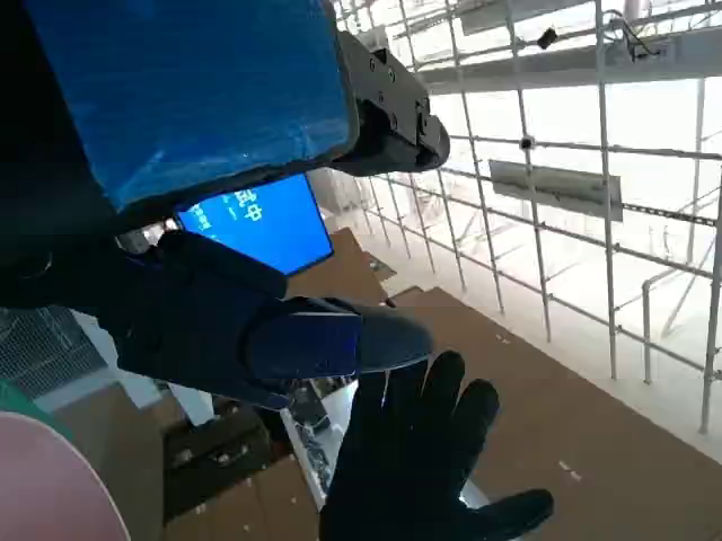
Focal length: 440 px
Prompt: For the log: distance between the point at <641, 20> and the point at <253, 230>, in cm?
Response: 220.0 centimetres.

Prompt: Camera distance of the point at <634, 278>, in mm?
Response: 2871 millimetres.

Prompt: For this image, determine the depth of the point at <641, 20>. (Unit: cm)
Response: 211.2 centimetres.

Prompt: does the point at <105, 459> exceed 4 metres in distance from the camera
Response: No.

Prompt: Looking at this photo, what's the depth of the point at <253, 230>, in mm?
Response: 1138 millimetres.

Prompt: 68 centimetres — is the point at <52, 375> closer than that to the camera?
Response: No.

